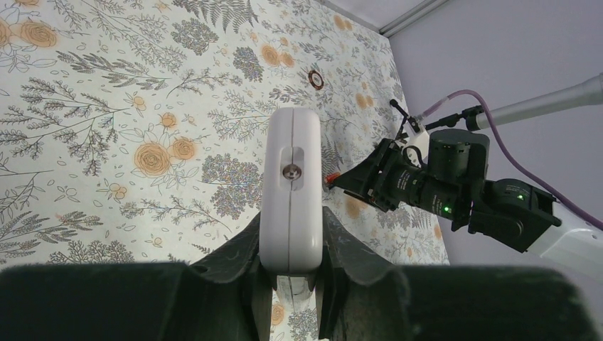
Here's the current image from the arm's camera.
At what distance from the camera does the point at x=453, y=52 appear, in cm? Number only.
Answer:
81.8
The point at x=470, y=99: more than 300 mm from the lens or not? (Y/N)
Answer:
Y.
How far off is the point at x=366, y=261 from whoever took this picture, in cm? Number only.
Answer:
8.1
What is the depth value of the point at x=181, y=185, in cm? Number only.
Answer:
36.5
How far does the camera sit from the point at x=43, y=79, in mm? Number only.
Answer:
295
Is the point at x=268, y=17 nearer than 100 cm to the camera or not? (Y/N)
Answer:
Y.
